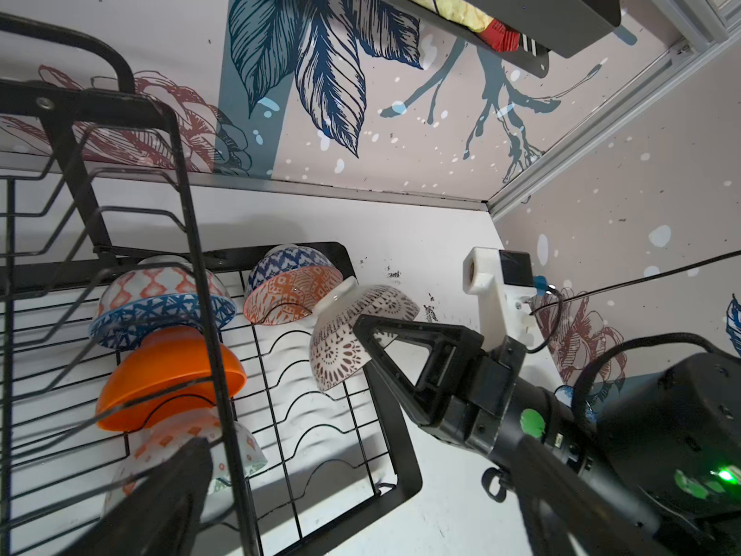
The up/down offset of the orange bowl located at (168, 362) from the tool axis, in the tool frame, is 7.7 cm down.
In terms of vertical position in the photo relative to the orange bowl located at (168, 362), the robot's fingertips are further down.
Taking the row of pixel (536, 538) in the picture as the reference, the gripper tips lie above it.
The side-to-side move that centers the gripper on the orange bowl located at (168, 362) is 14.4 cm to the left.
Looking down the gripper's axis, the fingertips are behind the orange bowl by 12.5 cm.
